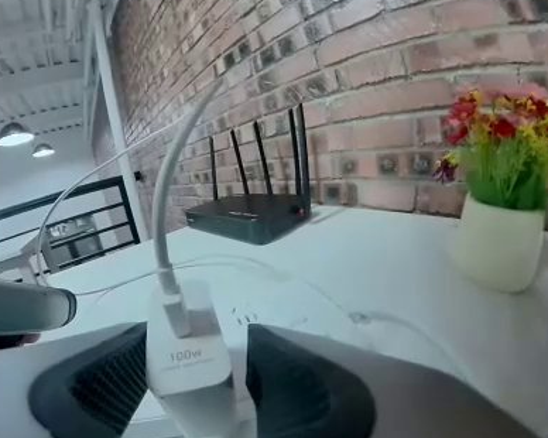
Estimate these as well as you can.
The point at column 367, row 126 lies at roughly 40.6 centimeters from the camera.
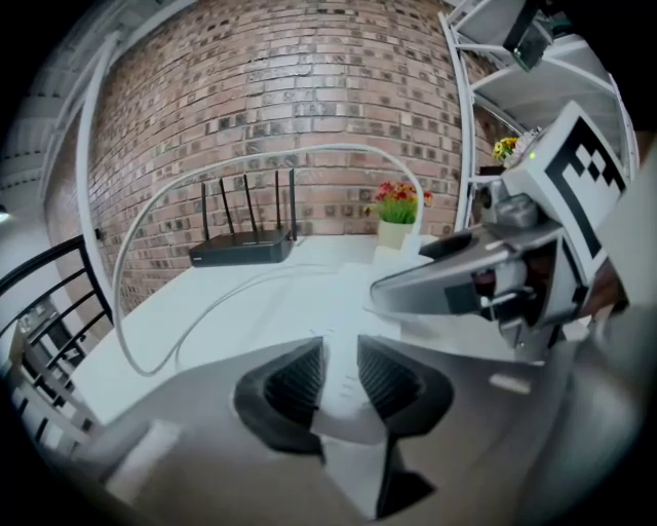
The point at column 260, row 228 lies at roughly 53.5 centimeters from the camera.
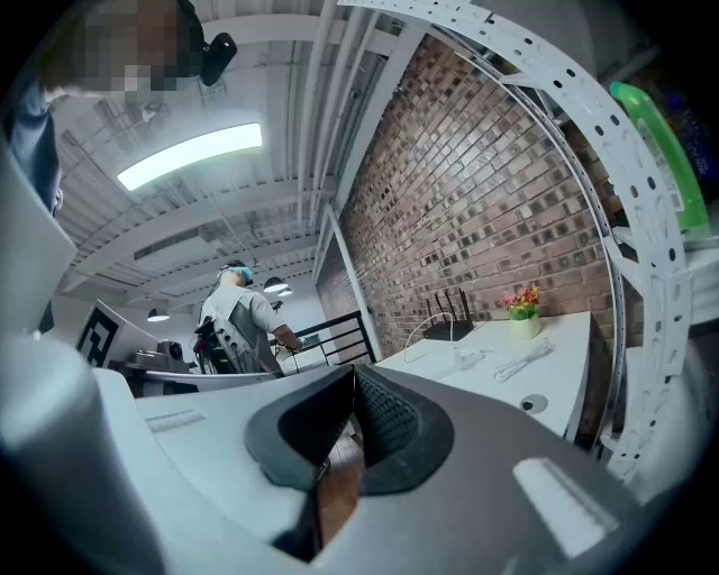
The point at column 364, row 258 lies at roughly 200.2 centimeters from the camera.
